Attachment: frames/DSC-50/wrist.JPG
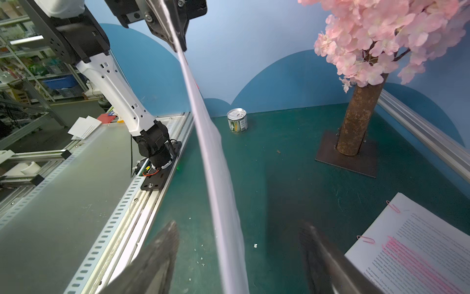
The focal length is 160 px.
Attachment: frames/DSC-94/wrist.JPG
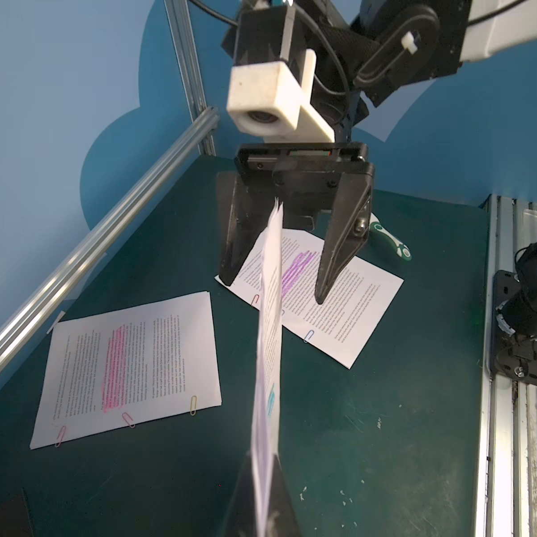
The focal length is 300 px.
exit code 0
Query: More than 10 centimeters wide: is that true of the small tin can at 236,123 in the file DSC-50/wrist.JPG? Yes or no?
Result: no
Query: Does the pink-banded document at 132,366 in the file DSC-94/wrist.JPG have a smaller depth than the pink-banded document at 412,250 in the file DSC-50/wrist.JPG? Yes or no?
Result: no
